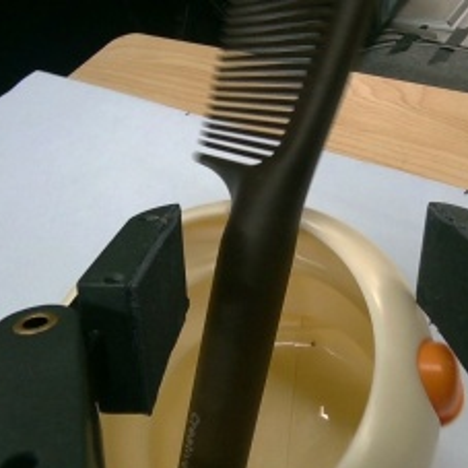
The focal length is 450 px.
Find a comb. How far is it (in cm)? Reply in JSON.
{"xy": [269, 207], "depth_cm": 8.8}
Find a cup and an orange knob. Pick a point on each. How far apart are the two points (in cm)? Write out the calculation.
Cup: pixel (372, 310), depth ≈ 10.1 cm
Orange knob: pixel (438, 380), depth ≈ 9.4 cm
Gap in the image plane ≈ 1.8 cm
Depth gap = 10.1 − 9.4 = 0.7 cm
Total distance = √(gap in the image plane² + depth gap²) = √(1.8² + 0.7²) = 1.9 cm
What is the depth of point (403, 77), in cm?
135.4
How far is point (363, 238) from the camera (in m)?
0.11
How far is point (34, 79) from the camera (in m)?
0.41
